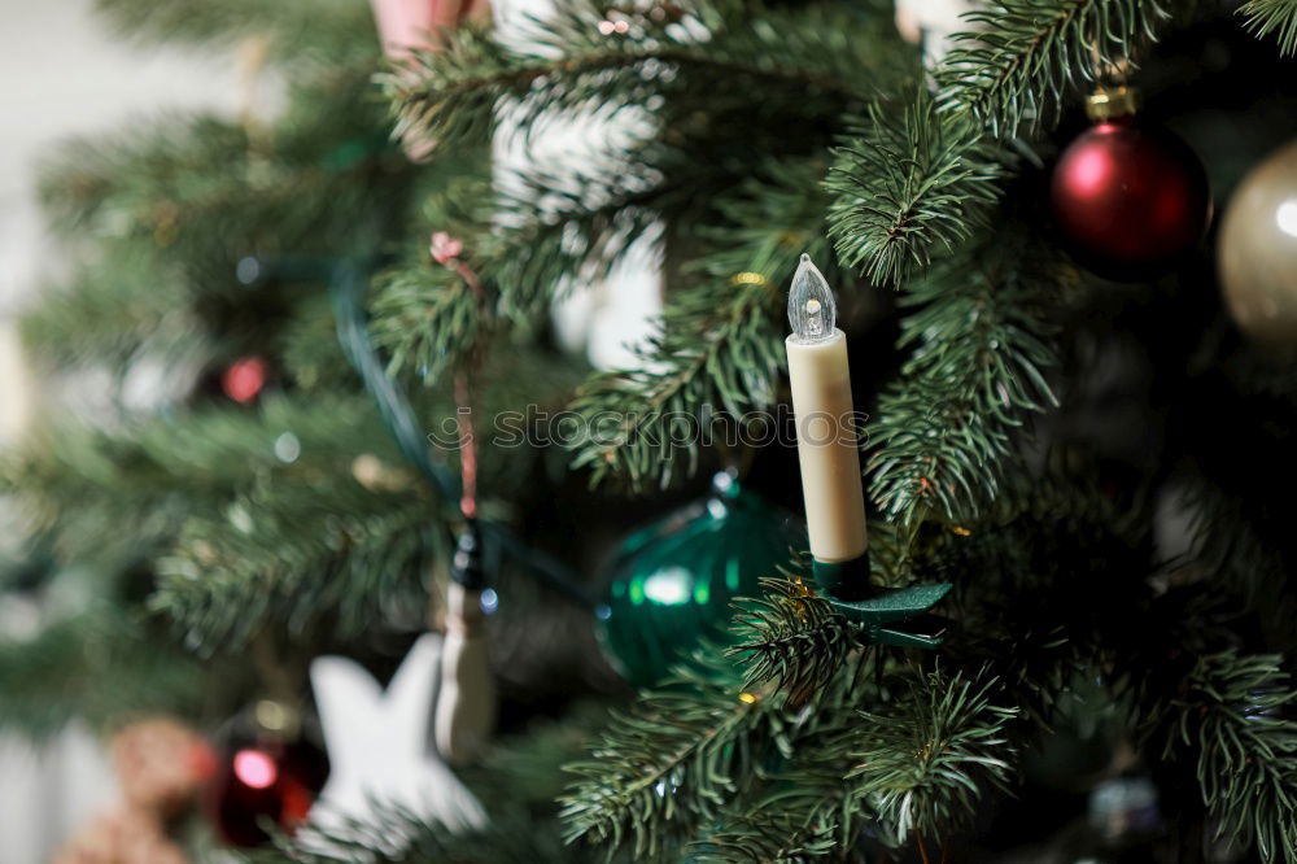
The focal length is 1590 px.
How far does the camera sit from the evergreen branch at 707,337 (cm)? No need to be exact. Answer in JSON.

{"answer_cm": 56}

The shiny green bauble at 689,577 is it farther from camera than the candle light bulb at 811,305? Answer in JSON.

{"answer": true}

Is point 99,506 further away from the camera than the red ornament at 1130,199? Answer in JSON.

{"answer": true}

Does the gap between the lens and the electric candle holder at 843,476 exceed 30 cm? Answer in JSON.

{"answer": true}

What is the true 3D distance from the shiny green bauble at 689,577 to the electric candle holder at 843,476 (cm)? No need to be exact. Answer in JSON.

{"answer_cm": 12}

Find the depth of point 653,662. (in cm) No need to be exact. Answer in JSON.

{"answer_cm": 60}

